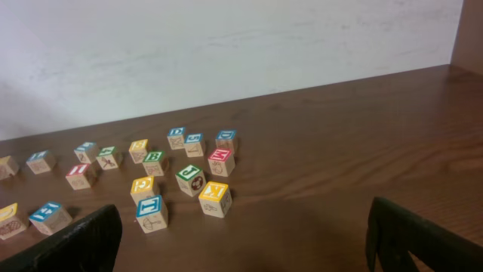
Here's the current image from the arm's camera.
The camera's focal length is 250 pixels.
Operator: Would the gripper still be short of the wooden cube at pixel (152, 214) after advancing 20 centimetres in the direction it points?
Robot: No
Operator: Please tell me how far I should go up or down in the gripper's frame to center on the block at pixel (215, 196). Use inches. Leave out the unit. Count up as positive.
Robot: -4.8
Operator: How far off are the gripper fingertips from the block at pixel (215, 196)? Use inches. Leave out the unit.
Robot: 8.4
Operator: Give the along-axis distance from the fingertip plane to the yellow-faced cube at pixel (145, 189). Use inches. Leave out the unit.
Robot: 7.8
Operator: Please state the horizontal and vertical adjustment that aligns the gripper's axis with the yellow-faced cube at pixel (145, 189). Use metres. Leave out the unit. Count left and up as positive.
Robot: (0.129, -0.134)
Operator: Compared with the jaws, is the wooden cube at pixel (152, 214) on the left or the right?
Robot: left
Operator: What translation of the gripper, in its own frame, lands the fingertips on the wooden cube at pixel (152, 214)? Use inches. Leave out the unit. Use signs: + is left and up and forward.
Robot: (4.2, -5.4, 6.1)
